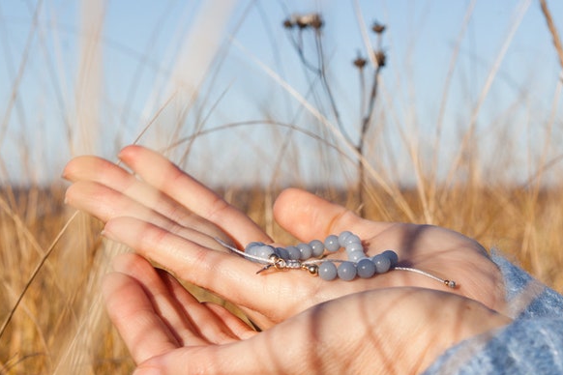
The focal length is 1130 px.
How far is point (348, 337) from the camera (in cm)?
33.9
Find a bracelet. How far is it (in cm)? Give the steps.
Location: (323, 264)
Edges: (215, 239), (455, 283)
Span in the image = √((455 − 215)² + (283 − 239)²) = 244 px
Actual span ≈ 9.3 cm
Distance from the camera = focal length × actual span / span in the image = 1130 × 9.3 / 244 = 43.1 cm
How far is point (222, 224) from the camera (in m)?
0.465
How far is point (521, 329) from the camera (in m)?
0.331
